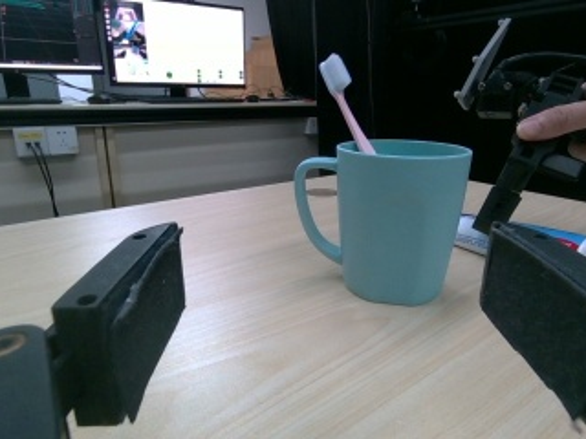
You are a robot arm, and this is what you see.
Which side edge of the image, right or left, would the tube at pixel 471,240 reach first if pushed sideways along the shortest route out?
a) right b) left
a) right
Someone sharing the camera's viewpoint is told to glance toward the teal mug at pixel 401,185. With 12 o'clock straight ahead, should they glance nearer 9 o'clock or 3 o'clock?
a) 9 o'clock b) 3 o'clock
b) 3 o'clock
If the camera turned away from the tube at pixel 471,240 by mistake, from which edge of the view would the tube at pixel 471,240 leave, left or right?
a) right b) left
a) right
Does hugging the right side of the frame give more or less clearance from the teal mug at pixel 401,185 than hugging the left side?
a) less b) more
a) less
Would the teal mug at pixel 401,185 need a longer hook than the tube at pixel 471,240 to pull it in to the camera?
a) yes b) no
b) no
